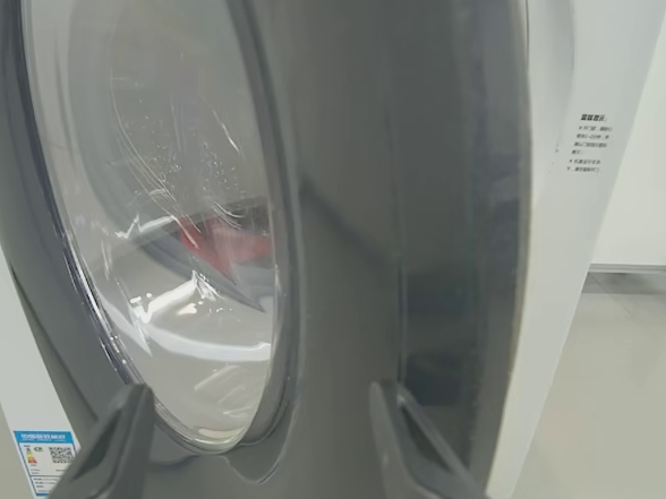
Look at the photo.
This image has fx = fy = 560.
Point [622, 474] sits 77.4 cm from the camera.
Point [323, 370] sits 13.6 cm from the camera.
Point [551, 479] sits 75.5 cm from the camera.
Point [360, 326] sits 12.3 cm from the camera.
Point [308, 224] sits 12.6 cm from the camera.
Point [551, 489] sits 73.8 cm from the camera.
